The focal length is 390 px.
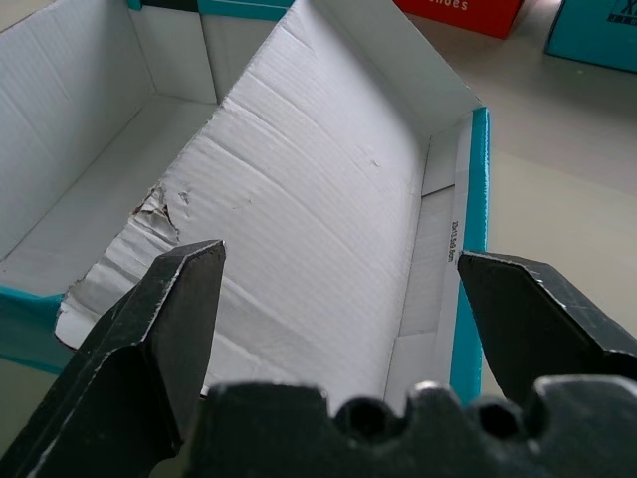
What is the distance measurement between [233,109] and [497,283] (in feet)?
0.382

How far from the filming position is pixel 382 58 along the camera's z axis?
0.777ft

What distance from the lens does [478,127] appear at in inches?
9.14

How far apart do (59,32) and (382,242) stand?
22.3cm

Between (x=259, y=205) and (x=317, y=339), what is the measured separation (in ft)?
0.174

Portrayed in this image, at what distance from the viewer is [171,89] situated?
29.9 centimetres

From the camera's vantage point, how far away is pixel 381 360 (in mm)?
159

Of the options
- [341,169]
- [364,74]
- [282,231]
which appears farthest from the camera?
[364,74]

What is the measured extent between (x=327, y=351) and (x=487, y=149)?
0.476 feet

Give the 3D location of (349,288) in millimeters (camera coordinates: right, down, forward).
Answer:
(15, 20, 163)

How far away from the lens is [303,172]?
169mm

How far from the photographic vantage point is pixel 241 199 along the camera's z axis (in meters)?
0.141

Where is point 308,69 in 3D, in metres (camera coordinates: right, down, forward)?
(-0.003, -0.085, 0.197)

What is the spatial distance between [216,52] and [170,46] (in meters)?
0.035

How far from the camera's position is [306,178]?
16.9 cm

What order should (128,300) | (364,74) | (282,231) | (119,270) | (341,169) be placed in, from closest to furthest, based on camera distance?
(128,300), (119,270), (282,231), (341,169), (364,74)

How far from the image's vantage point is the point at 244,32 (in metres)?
0.242

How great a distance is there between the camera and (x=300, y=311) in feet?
0.466

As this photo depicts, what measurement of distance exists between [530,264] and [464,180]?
0.476 ft

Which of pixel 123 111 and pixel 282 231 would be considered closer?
pixel 282 231

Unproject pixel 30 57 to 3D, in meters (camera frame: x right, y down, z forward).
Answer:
(-0.158, -0.101, 0.218)

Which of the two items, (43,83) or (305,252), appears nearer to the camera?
(305,252)

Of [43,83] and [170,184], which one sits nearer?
[170,184]
